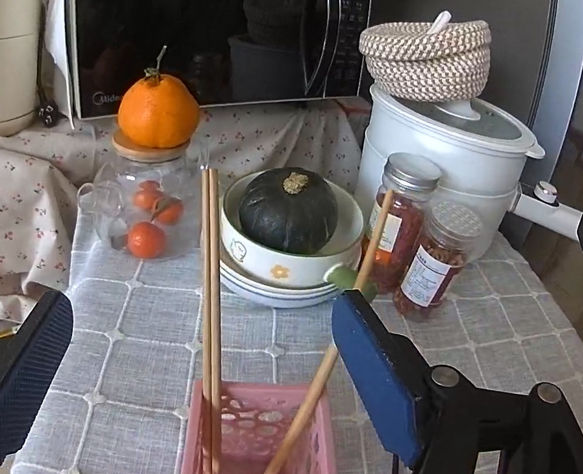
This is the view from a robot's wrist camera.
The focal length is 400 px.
Input: How far into the scene is pixel (287,423), counting from the camera?
A: 0.526 m
B: 0.241 m
Output: B
Input: Quick one: depth of the white electric pot at (444,148)?
A: 1.535 m
B: 0.408 m
C: 0.792 m
D: 0.211 m
Output: B
Input: Who is nearer to the camera, the single chopstick at (321,376) or the microwave at (217,18)?
A: the microwave
B: the single chopstick
Output: B
Input: Estimate the distance from the camera to the dark green pumpkin at (288,210).
A: 0.376 m
B: 0.620 m
Output: A
Input: Which has more distance from the camera: pixel (257,459) or the grey checked tablecloth at (139,350)?
A: pixel (257,459)
B: the grey checked tablecloth at (139,350)
Output: B
Input: Pixel (338,145) is how far from the camera?
A: 0.242 m
B: 0.424 m
C: 0.744 m
D: 0.138 m
Output: C
Input: Is pixel (24,295) further back in the scene than pixel (440,227)?
A: No
B: Yes
Output: B
